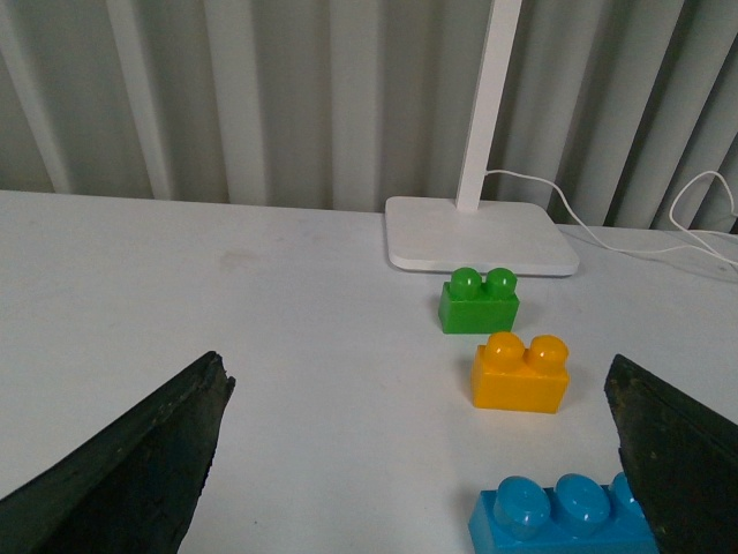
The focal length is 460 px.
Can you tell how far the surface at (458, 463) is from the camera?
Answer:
30.9 cm
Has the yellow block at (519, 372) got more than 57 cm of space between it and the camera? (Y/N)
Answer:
N
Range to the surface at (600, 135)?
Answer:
60.9 cm
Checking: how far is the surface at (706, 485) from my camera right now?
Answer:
7.3 cm
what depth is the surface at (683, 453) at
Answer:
7.8 cm
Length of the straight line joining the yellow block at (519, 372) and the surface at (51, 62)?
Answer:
67.7 cm
